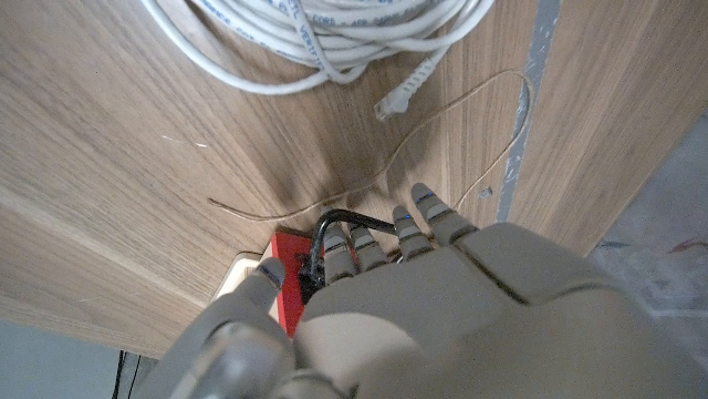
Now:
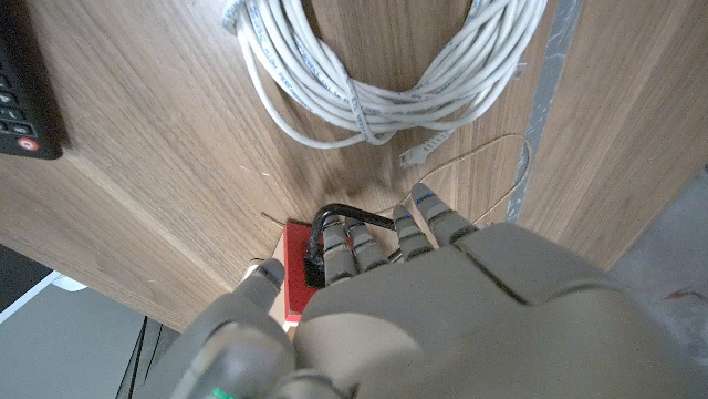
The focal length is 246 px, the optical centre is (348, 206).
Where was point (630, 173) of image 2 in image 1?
[637, 115]
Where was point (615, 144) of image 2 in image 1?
[624, 78]
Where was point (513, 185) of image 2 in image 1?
[512, 139]
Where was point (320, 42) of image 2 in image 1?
out of view
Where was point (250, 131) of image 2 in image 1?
[165, 82]
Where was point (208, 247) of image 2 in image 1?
[149, 250]
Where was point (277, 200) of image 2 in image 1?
[225, 179]
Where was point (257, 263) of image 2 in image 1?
[216, 262]
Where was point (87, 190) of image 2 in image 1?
out of view
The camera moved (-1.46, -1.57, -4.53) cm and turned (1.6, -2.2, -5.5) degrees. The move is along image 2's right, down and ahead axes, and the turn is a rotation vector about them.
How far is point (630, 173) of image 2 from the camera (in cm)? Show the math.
In image 1: (637, 115)
Lens distortion: small, but non-square pixels can throw off triangulation
Depth by eye: about 30.5 cm
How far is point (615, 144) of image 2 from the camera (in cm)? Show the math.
In image 1: (624, 78)
Lens distortion: small, but non-square pixels can throw off triangulation
Depth by eye: about 26.8 cm
